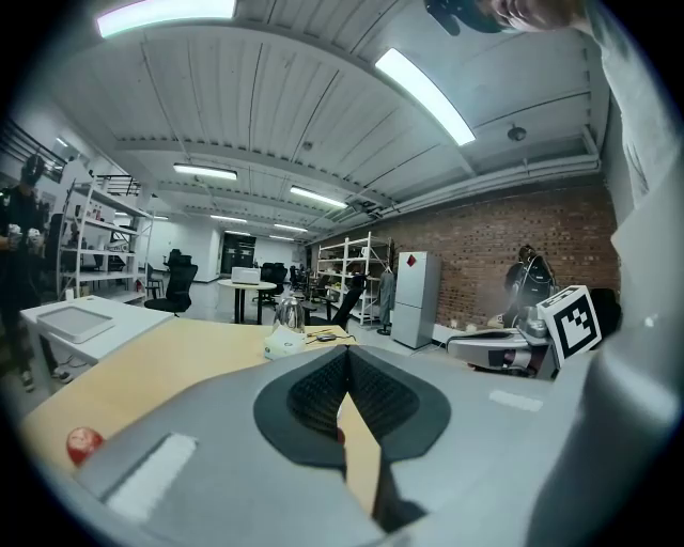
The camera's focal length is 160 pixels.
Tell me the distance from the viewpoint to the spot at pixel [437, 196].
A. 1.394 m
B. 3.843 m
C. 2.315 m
C. 2.315 m

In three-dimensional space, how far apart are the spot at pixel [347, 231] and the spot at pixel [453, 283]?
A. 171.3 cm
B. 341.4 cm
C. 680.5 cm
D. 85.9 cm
B. 341.4 cm

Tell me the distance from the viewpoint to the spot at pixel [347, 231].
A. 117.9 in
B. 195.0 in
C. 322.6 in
B. 195.0 in

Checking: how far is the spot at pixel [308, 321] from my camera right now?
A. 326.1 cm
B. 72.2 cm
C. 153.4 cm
C. 153.4 cm

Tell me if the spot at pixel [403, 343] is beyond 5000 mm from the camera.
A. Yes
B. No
B. No

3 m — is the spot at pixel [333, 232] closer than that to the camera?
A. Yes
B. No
B. No

